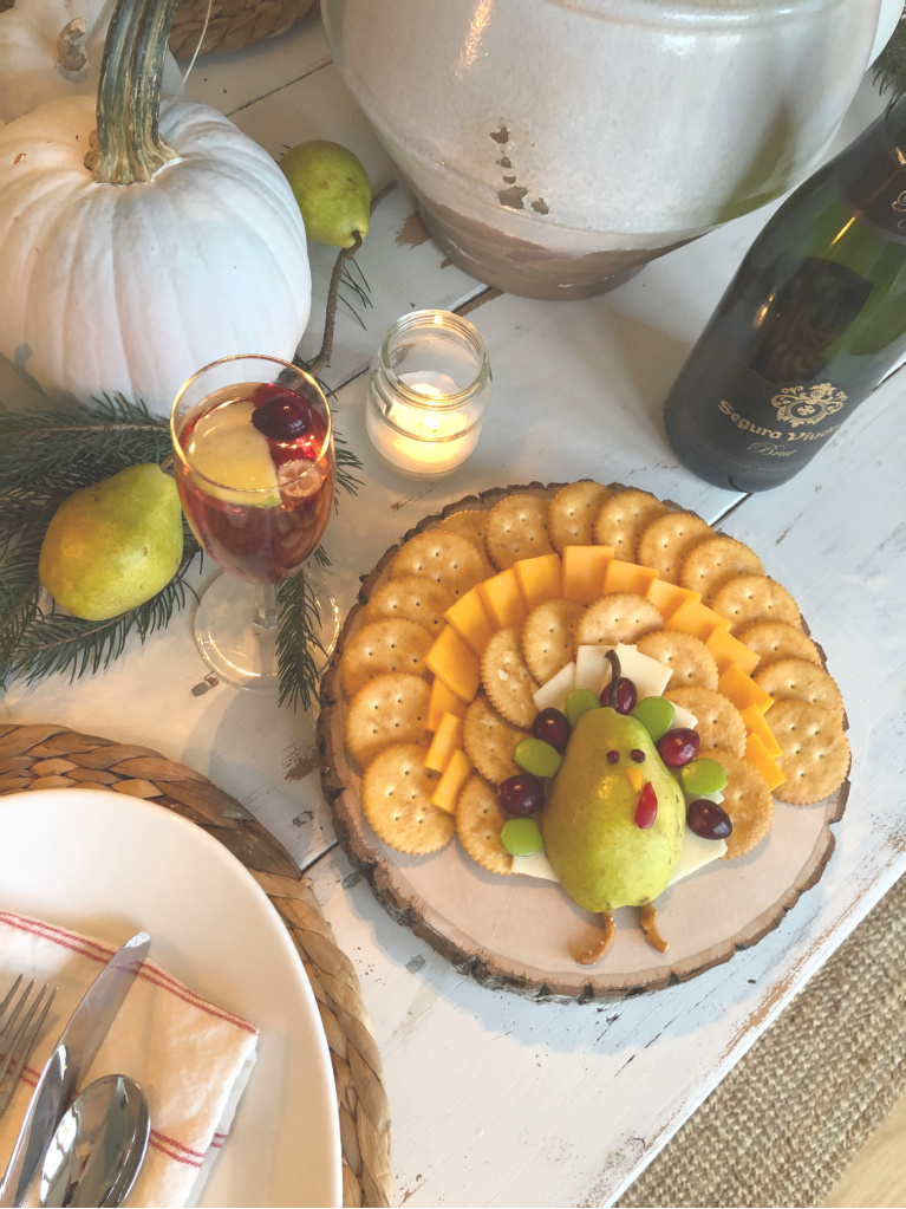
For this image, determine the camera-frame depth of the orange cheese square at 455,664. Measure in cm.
Approximately 49.6 cm.
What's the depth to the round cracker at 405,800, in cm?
Approximately 47.8 cm.
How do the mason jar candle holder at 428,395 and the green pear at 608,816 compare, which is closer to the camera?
The green pear.
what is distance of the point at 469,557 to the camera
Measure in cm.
Approximately 52.5 cm.
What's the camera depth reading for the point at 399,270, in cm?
Approximately 61.8 cm.
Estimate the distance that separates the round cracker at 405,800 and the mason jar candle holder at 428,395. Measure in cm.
Approximately 19.1 cm.
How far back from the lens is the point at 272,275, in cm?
Approximately 50.1 cm.
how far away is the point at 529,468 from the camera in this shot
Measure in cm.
Approximately 58.8 cm.
